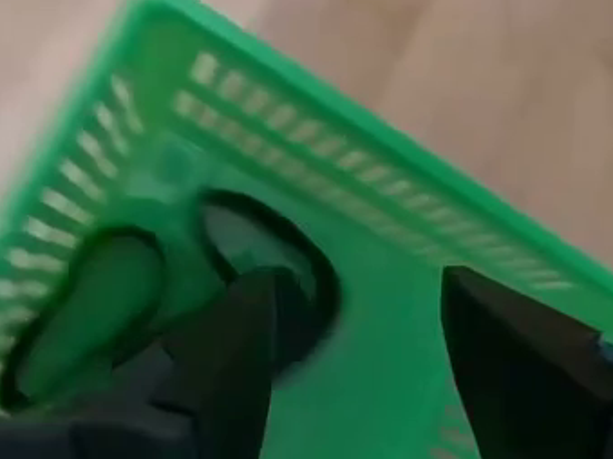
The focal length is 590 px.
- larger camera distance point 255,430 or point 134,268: point 134,268
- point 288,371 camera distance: 18.0 cm
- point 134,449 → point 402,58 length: 17.7 cm
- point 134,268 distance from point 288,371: 5.6 cm
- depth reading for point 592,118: 22.4 cm
